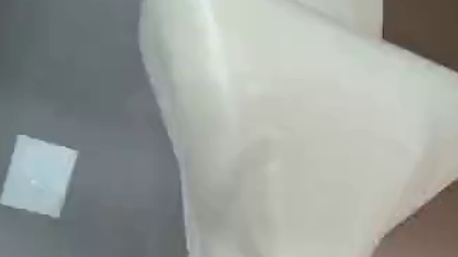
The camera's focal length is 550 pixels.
The true width of the small white label is 3.7 cm.
